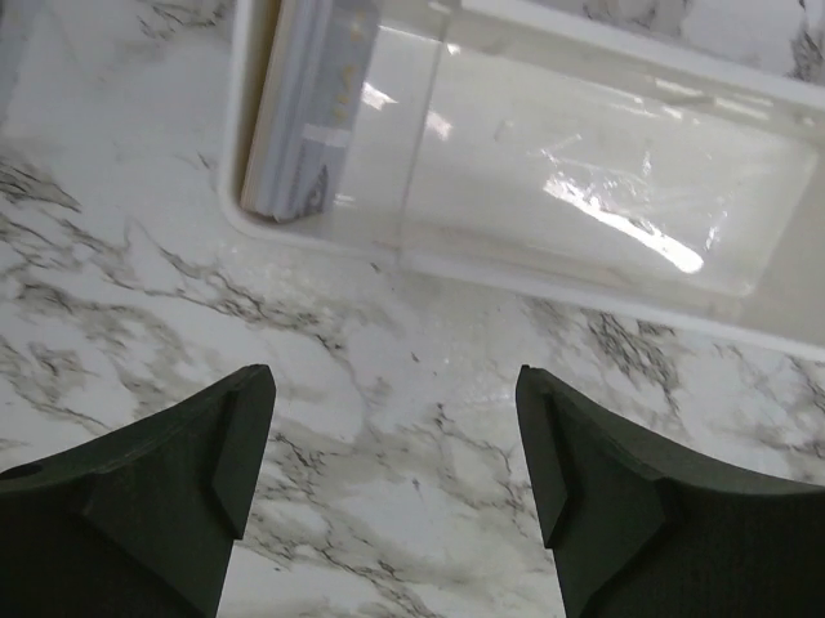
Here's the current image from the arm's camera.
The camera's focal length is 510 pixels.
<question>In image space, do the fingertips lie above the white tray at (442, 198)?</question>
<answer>no</answer>
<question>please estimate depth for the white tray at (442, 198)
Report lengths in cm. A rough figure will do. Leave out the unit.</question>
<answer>24</answer>
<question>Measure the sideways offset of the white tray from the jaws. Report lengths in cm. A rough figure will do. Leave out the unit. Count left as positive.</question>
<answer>-2</answer>
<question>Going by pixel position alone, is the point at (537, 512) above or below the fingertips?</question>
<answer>below</answer>
